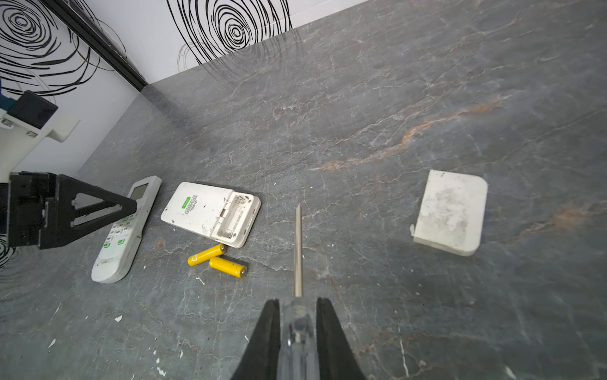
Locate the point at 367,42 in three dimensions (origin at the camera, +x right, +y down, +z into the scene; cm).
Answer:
(10.1, -19.5, 30.2)

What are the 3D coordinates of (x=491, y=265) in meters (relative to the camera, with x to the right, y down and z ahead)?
(0.122, 0.045, 0.133)

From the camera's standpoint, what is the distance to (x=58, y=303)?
305mm

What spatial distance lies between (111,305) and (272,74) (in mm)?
385

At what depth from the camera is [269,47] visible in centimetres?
43.5

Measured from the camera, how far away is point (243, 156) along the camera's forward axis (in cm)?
29.4

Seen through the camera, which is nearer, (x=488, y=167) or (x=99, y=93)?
(x=488, y=167)

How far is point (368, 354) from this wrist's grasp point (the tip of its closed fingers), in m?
0.081

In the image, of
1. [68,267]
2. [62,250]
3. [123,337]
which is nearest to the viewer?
[123,337]

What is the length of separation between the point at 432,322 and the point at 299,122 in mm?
232

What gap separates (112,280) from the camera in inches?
10.42

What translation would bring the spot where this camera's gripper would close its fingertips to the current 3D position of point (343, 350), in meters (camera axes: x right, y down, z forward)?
(0.014, -0.008, -0.034)

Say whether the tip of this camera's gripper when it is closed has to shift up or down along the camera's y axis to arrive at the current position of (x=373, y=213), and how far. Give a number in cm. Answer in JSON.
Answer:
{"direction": "up", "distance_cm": 3.1}

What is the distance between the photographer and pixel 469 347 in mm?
120

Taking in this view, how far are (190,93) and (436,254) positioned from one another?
547 mm

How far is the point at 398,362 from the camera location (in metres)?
0.129

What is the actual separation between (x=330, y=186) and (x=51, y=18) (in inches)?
34.35

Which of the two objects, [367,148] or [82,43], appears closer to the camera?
[367,148]

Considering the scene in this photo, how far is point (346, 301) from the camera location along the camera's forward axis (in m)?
0.156

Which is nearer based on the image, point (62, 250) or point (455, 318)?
point (455, 318)

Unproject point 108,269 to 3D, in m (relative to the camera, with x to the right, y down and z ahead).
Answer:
(-0.235, 0.094, 0.265)

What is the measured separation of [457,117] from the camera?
0.626 feet

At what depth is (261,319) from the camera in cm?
7.3

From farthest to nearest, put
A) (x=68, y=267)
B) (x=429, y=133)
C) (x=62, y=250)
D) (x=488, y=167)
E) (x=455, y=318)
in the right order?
(x=62, y=250) → (x=68, y=267) → (x=429, y=133) → (x=488, y=167) → (x=455, y=318)

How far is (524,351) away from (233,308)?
7.66 inches

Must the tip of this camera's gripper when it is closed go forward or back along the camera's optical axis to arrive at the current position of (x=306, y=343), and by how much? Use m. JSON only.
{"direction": "back", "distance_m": 0.027}
